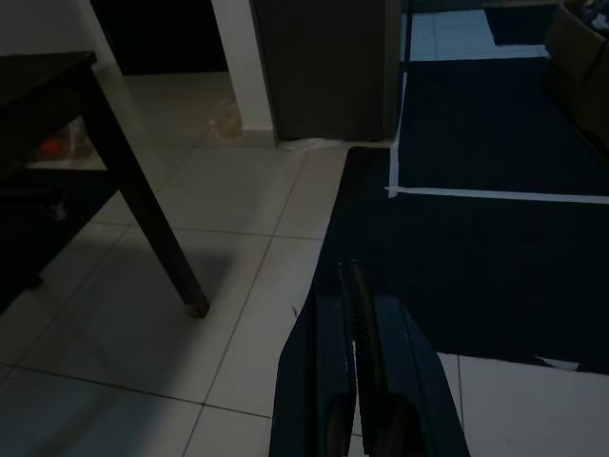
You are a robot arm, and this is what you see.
1. how wide would u say the table leg at [110, 143] is
Answer in a sentence.
Measured across, the table leg at [110, 143] comes to 52 mm.
